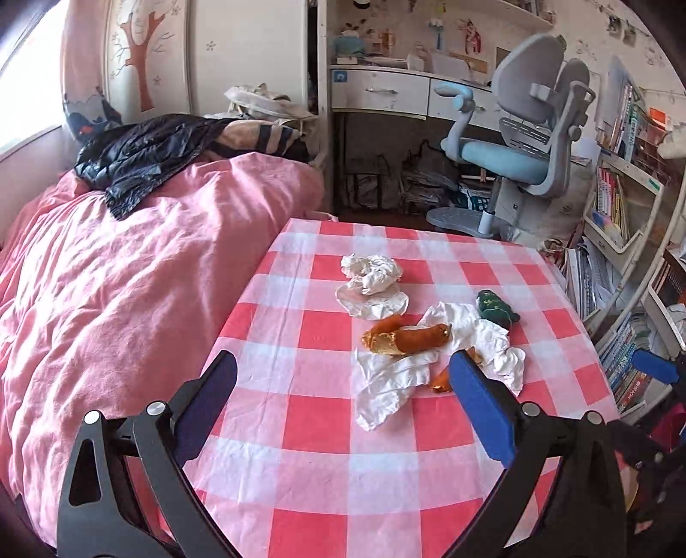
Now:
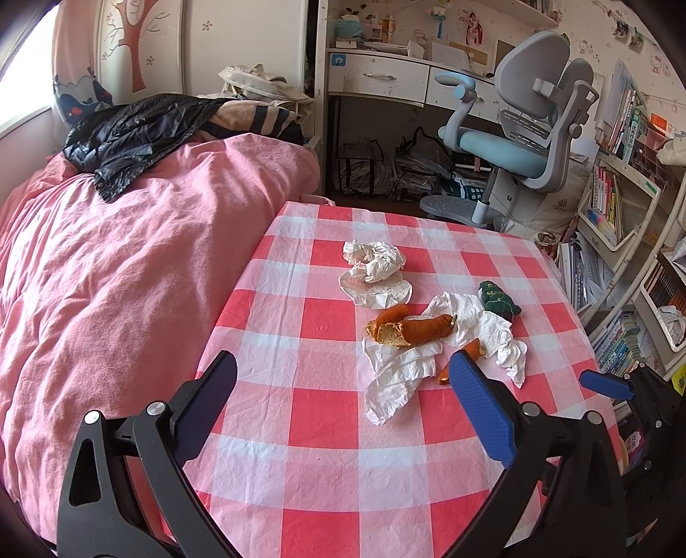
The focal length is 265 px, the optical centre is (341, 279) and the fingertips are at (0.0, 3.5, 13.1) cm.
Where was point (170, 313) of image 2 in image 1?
[176, 324]
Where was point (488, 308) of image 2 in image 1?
[484, 316]
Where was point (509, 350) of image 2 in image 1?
[505, 358]
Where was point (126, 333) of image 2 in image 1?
[134, 341]
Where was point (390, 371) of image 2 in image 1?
[382, 379]
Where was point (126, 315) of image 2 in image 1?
[134, 324]
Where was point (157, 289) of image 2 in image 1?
[165, 302]
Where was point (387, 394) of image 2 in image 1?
[378, 401]
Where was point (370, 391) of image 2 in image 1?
[361, 398]
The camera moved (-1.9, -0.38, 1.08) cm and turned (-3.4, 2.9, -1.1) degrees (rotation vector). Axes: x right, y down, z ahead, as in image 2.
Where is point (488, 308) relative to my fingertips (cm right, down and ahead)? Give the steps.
Match in image 1: (484, 316)
Lens distortion: too large to triangulate
Estimated depth ≈ 26.8 cm
Right of the camera ≈ 16.9 cm
Down from the camera ≈ 3.3 cm
Offset = (right, down, depth) − fingertips = (16.9, 3.3, 26.8) − (0.0, 3.5, 13.1) = (16.9, -0.2, 13.7) cm
Between the fingers? no
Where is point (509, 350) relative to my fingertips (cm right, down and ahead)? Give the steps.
Match in image 1: (505, 358)
Lens distortion: too large to triangulate
Estimated depth ≈ 22.6 cm
Right of the camera ≈ 17.3 cm
Down from the camera ≈ 7.4 cm
Offset = (right, down, depth) − fingertips = (17.3, 7.4, 22.6) − (0.0, 3.5, 13.1) = (17.3, 3.9, 9.5) cm
Between the fingers? no
